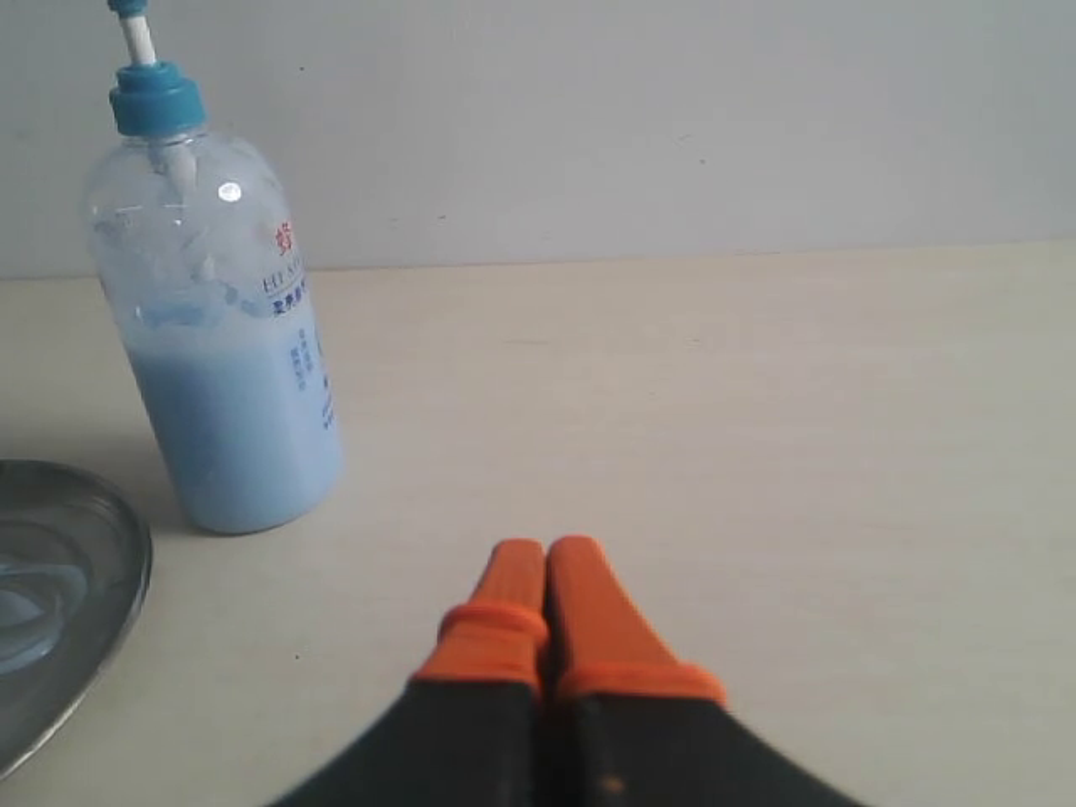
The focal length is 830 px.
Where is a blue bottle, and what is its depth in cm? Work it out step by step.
Position in the image: (185, 209)
Endpoints: (105, 290), (293, 231)
Size in pixels = √((293 - 105)² + (290 - 231)²) = 197 px
Actual size ≈ 8.4 cm
Depth = focal length · actual size / size in pixels = 830 · 8.4 / 197 = 35.4 cm
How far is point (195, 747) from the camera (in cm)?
32.6
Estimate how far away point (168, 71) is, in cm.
35.1
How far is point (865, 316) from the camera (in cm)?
59.4
